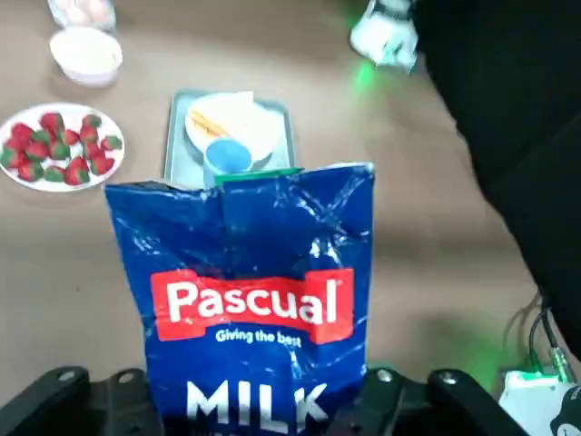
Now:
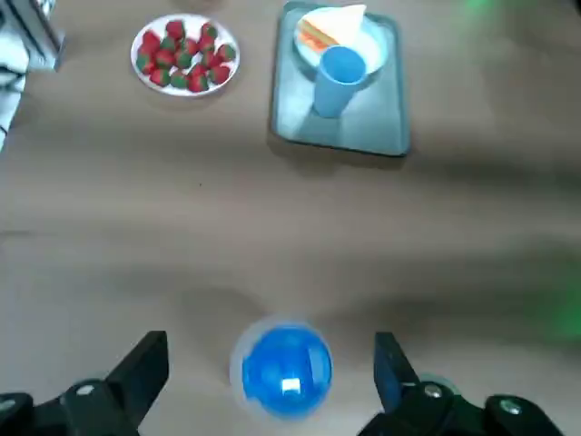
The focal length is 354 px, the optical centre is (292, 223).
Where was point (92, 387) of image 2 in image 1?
on the gripper
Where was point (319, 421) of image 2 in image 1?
out of view
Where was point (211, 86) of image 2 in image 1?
[94, 178]
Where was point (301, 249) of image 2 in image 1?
hidden
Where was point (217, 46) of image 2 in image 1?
[100, 137]
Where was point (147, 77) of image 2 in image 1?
[15, 173]
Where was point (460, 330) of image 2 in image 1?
hidden
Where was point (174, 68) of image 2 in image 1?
[49, 161]
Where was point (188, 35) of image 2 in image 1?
[66, 127]
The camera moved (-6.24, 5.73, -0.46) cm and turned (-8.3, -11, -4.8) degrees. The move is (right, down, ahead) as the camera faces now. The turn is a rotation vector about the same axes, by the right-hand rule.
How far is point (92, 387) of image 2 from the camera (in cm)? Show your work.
Match in image 1: it moves with the camera, so can't triangulate
Depth by eye ≈ 9.9 cm
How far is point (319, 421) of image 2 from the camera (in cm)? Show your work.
Match in image 1: out of view, so can't triangulate
Depth by eye ≈ 46.8 cm
